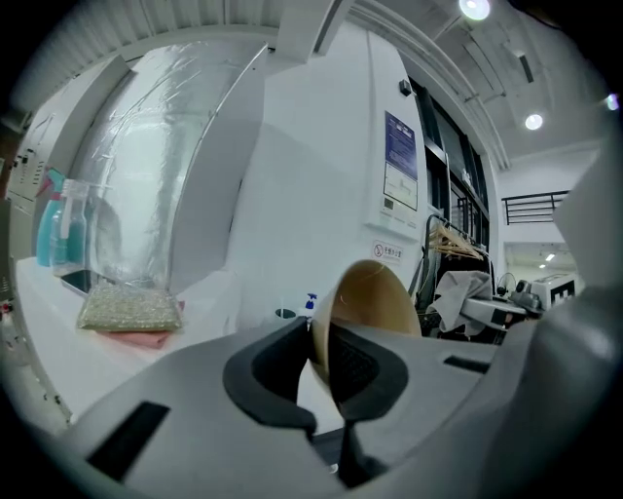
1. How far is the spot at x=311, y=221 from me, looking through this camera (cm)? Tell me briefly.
Somewhere near 63.6 centimetres.
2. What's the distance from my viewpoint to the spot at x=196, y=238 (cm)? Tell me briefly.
The depth is 26.2 centimetres.
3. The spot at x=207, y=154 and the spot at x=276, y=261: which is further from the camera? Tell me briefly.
Probably the spot at x=276, y=261.
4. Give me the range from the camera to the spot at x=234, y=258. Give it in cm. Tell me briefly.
Roughly 53.4 centimetres.
